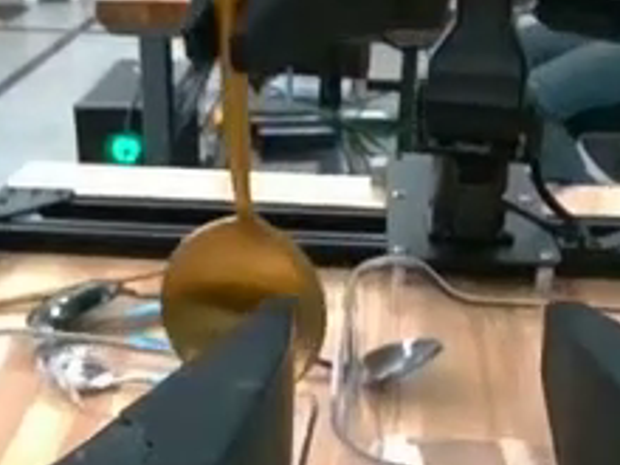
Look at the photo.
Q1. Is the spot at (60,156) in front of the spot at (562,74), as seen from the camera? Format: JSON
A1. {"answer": false}

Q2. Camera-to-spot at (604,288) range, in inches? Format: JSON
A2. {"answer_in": 26.2}

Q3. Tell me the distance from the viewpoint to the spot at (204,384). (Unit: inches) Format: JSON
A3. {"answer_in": 3.2}

